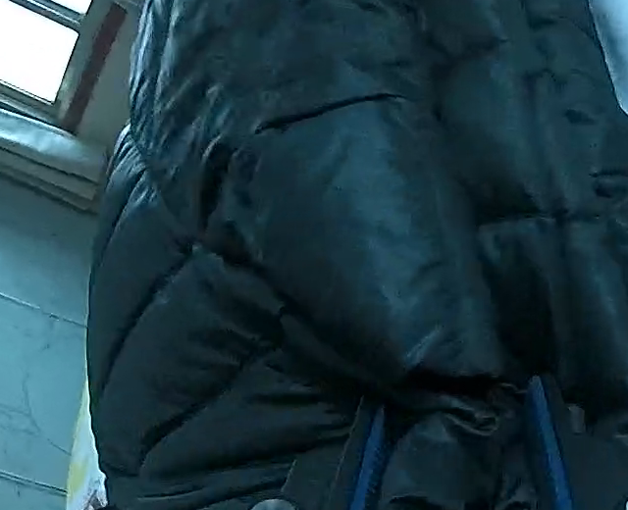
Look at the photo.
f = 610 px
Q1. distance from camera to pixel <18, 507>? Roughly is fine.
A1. 184 cm

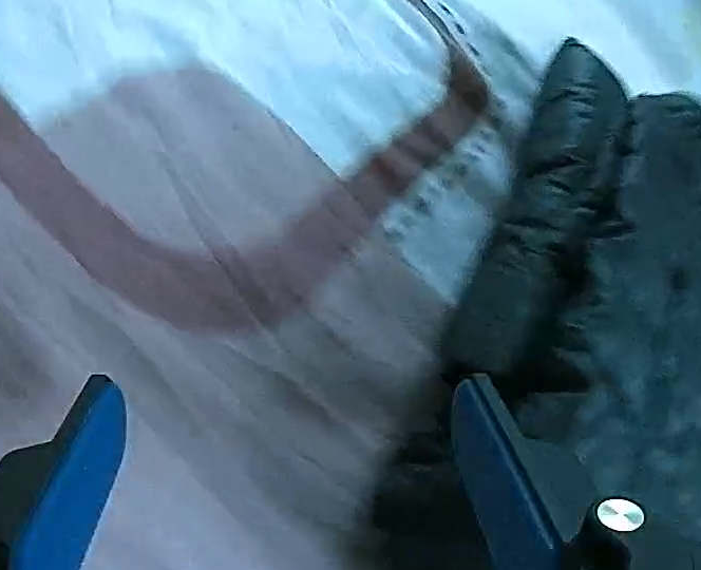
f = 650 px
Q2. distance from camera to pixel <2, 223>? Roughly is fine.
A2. 13 cm

